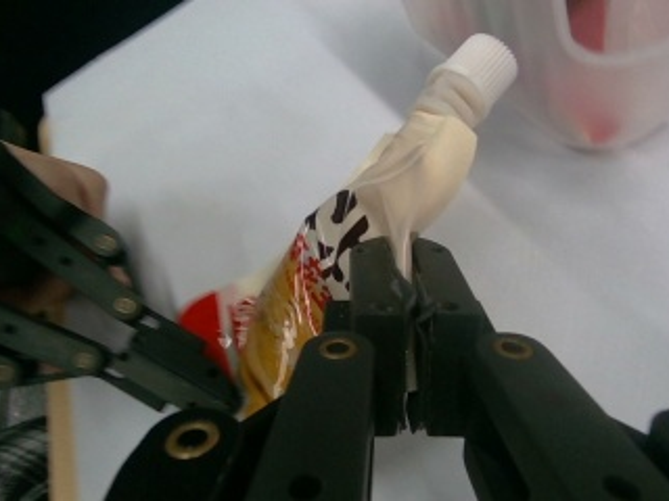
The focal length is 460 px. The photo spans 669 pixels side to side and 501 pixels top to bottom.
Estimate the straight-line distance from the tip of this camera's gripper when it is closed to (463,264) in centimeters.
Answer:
5.9

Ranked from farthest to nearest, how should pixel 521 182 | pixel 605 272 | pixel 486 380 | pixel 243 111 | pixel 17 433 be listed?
pixel 17 433
pixel 243 111
pixel 521 182
pixel 605 272
pixel 486 380

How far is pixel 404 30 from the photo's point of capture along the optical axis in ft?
0.773

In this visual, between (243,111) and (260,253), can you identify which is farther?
(243,111)

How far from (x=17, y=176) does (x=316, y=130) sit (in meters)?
0.125

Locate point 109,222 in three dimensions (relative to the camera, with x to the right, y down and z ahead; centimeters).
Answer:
(-12.4, -1.6, 25.7)

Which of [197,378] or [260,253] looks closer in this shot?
[197,378]

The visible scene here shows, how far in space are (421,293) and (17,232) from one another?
13.4cm

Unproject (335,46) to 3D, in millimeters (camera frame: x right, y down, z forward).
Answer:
(1, -114, 253)

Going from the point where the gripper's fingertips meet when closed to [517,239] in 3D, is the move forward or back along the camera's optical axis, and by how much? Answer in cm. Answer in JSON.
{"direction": "forward", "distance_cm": 4.5}

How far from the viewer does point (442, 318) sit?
76 millimetres

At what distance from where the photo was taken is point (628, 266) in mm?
138

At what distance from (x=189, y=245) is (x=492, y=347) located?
18.0cm

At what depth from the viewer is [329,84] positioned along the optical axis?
239mm

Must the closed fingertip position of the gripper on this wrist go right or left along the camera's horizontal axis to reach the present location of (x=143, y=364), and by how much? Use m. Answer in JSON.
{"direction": "left", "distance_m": 0.075}

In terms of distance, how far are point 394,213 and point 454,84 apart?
40 millimetres

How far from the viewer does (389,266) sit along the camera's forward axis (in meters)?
0.096

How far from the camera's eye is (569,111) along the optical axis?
0.146 meters

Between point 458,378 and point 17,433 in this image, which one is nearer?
point 458,378

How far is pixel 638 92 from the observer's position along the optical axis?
0.413ft

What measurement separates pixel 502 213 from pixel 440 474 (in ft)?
0.298

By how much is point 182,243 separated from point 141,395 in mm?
87

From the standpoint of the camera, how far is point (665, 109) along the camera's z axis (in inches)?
5.54

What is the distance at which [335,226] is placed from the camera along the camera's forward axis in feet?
0.405

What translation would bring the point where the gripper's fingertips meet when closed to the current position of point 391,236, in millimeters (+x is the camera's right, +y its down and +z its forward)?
(0, -10, -3)

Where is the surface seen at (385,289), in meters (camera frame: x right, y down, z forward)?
(0.010, 0.007, 0.087)

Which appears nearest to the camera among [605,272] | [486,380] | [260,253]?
[486,380]
